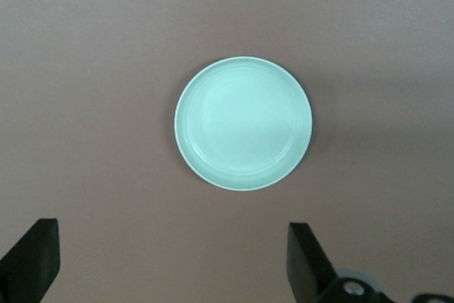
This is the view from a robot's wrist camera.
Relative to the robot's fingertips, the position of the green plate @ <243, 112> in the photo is higher.
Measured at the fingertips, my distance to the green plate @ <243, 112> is 16.9 inches.
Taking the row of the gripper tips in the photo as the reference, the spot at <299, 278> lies below it.
